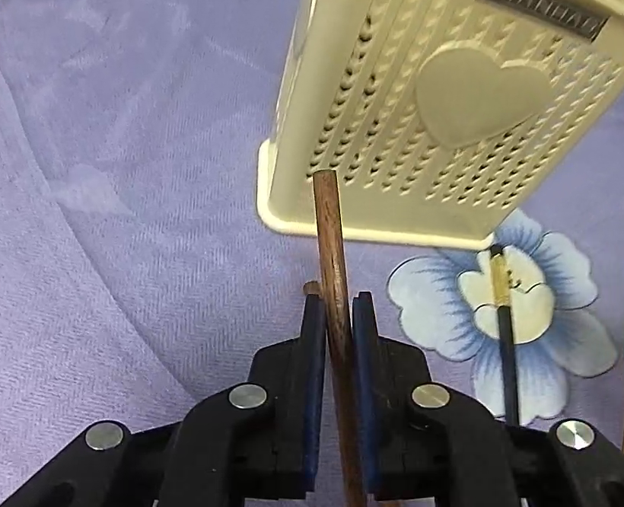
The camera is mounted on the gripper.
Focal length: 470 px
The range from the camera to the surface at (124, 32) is 27.5 centimetres.
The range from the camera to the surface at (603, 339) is 23.3 centimetres.
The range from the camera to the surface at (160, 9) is 29.8 centimetres.
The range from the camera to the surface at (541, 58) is 14.2 centimetres.
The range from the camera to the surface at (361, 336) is 10.8 centimetres.
